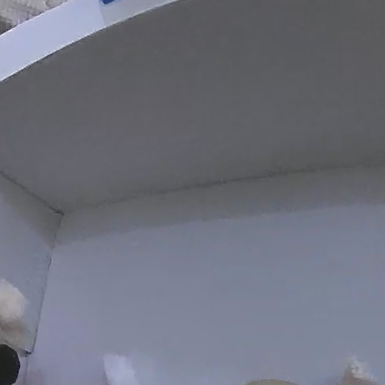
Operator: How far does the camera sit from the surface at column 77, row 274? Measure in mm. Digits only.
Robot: 291
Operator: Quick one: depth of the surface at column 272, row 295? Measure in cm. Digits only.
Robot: 21.6
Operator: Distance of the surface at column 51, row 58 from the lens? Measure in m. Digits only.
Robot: 0.204
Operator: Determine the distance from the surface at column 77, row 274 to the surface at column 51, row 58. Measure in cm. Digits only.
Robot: 14.7
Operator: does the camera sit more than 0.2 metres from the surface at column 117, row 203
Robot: Yes.
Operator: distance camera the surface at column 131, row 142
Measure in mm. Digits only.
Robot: 252
